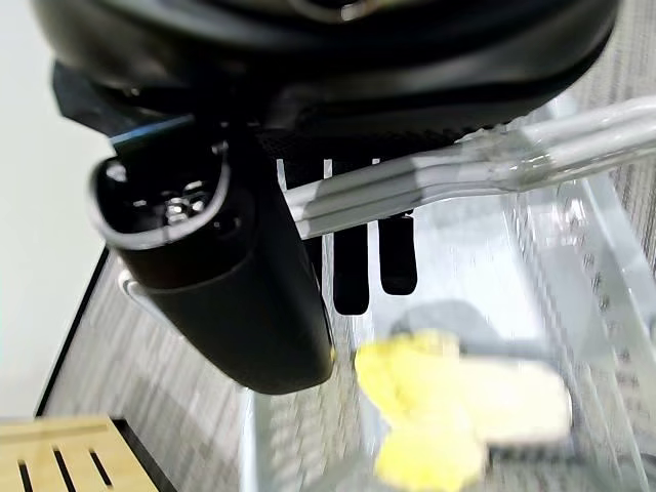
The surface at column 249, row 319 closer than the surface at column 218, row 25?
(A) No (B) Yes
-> (A) No
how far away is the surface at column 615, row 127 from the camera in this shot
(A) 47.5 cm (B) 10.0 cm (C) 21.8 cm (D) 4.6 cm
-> (B) 10.0 cm
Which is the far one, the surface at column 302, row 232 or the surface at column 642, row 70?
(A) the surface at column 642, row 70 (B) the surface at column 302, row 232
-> (A) the surface at column 642, row 70
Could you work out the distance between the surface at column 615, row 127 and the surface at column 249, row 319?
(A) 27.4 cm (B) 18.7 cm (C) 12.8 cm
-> (C) 12.8 cm
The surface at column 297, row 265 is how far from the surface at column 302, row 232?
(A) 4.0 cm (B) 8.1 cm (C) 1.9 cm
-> (A) 4.0 cm
